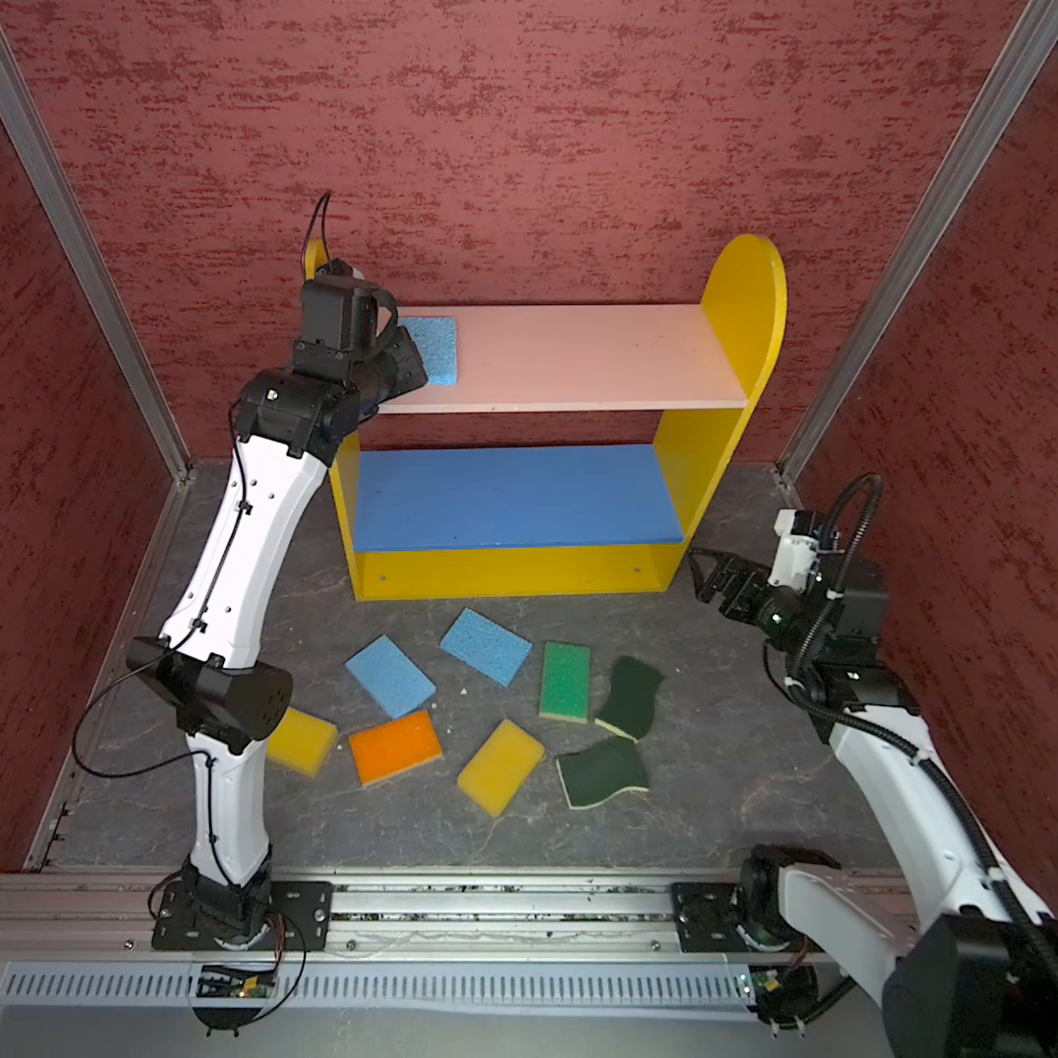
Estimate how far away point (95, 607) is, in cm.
100.9
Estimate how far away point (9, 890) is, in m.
0.794
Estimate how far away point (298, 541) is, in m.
1.126
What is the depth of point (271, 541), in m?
0.508
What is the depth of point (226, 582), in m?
0.495
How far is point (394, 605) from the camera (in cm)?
104.3
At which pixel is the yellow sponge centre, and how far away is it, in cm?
(504, 766), 86.4 cm
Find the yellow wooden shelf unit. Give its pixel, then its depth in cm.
(531, 443), 123.6 cm
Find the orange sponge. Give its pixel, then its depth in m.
(396, 747), 0.877 m
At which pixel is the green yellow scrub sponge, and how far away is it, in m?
(566, 680), 0.939 m
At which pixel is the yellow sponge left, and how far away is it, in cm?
(302, 742), 87.7 cm
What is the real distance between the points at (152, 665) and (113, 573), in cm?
66.4
